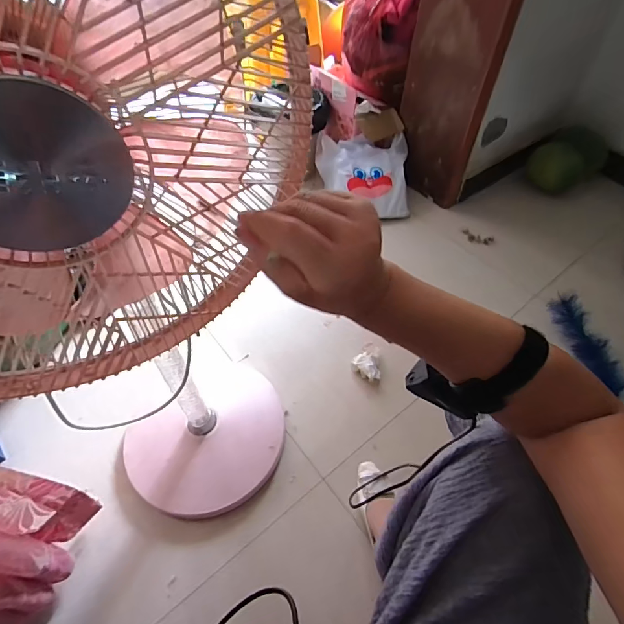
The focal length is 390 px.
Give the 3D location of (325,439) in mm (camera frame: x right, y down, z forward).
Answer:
(31, 285, 887)

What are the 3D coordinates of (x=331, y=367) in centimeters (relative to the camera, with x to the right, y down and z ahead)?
(5.0, 13.9, 100.1)

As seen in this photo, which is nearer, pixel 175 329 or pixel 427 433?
pixel 175 329

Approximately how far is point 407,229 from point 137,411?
3.494 ft

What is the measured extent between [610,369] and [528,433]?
3.128 ft

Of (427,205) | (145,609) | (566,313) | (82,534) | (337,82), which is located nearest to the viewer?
(145,609)

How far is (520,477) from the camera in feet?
1.108

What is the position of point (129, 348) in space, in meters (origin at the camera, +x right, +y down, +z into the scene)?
(-0.155, 0.031, 0.341)

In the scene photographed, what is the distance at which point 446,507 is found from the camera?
386 mm

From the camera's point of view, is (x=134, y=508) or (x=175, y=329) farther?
(x=134, y=508)

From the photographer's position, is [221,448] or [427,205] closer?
[221,448]

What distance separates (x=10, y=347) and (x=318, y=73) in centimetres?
145.7

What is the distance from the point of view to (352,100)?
132.5 cm

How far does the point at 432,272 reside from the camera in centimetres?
130.6

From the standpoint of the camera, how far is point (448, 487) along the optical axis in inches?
15.41

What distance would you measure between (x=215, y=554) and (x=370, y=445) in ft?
1.219

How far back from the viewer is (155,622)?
26.74 inches

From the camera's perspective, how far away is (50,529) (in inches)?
26.82

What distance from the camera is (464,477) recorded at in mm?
378

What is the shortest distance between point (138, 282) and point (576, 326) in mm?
1166

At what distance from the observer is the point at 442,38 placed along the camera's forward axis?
1142mm

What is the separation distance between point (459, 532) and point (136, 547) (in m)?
0.643

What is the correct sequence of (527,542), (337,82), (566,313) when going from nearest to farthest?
(527,542), (566,313), (337,82)
